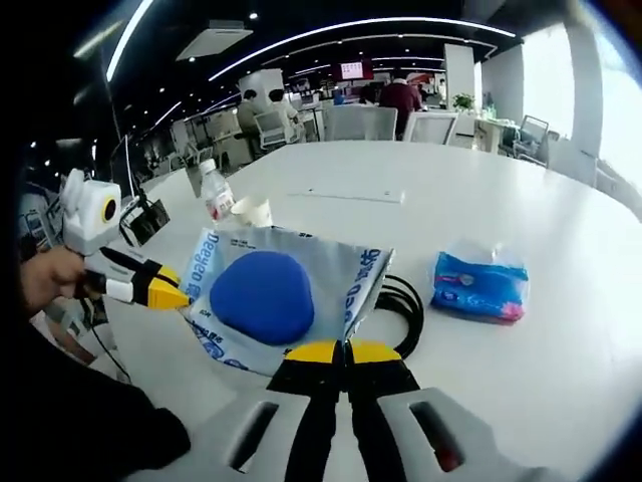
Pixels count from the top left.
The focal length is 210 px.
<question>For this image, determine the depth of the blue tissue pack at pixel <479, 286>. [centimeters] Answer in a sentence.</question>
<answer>The blue tissue pack at pixel <479, 286> is at a depth of 22.7 cm.</answer>
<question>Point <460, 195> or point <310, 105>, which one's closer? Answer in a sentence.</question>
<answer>Between point <310, 105> and point <460, 195>, the one more in the foreground is point <460, 195>.</answer>
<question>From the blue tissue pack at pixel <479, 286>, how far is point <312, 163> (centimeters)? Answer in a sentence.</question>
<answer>Taking depth into account, the blue tissue pack at pixel <479, 286> and point <312, 163> are 70.5 cm apart.</answer>
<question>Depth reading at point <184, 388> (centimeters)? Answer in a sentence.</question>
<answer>Point <184, 388> appears at a camera distance of 17.8 cm.</answer>
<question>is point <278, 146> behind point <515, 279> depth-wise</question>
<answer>yes</answer>
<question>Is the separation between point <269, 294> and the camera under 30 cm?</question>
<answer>yes</answer>
